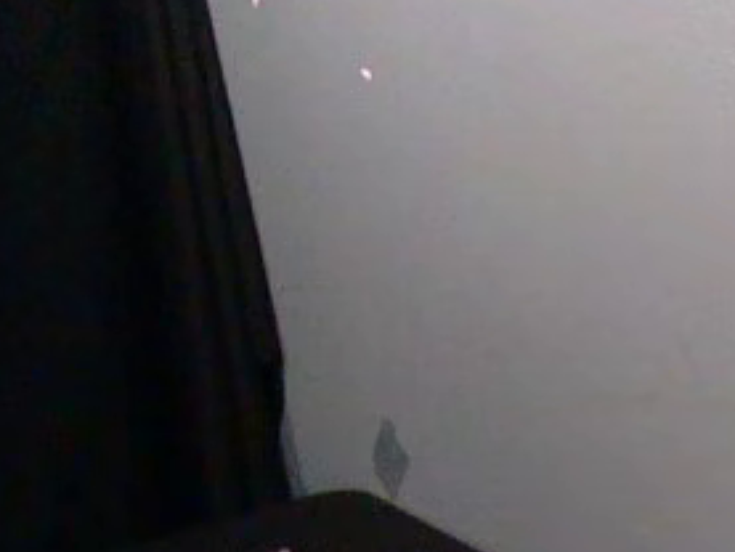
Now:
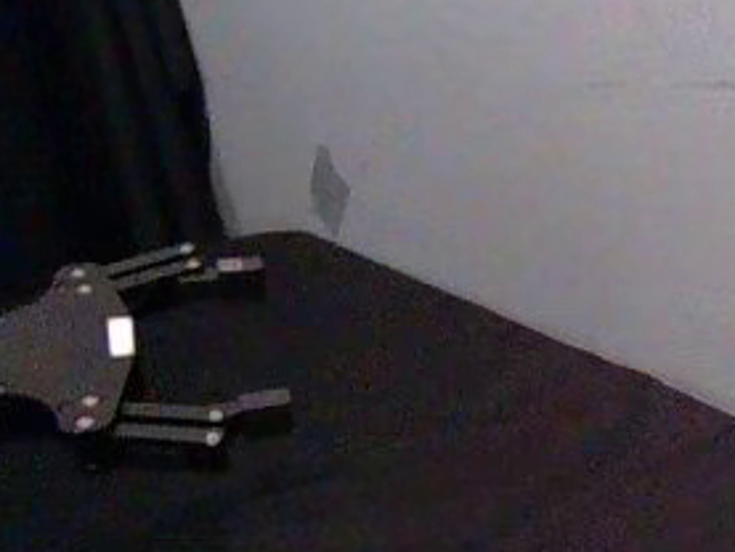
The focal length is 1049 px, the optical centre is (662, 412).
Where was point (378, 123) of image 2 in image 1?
[441, 407]
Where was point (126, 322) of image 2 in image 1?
out of view
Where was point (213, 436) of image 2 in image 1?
out of view
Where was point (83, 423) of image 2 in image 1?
out of view
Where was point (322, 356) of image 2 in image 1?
out of view
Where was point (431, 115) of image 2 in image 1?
[490, 406]
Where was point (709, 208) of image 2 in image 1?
out of view
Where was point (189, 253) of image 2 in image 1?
out of view
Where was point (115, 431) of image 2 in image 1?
out of view
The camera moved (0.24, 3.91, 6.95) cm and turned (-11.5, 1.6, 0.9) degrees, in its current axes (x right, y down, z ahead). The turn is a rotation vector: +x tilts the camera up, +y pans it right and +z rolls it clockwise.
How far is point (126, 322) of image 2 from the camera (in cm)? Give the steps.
Same point in image 1: out of view, so can't triangulate
Depth by eye ~ 39.1 cm
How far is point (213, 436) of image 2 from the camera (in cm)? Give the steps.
Same point in image 1: out of view, so can't triangulate
Depth by eye ~ 37.0 cm
